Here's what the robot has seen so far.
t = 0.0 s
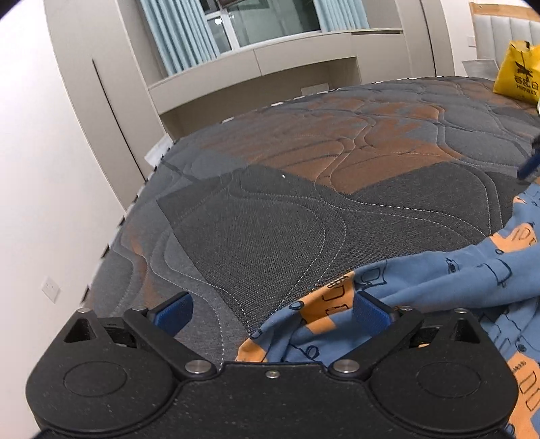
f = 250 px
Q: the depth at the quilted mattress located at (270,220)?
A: 0.324 metres
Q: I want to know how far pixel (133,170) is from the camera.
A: 1.493 metres
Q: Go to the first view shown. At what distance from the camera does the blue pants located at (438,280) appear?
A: 0.147 metres
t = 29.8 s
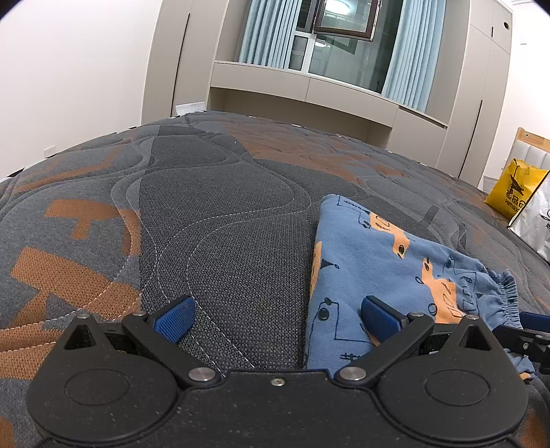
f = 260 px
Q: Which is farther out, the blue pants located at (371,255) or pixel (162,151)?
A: pixel (162,151)
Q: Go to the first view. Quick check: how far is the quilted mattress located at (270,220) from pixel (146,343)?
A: 0.262 metres
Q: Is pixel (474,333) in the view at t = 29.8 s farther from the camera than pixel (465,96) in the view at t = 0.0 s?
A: no
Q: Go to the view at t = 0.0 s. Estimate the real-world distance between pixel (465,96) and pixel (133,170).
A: 1.894 metres
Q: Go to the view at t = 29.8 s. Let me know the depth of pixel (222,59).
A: 1.597 metres
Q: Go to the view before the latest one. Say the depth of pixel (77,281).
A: 1.004 metres
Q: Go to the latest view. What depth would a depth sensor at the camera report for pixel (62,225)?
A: 0.171 metres
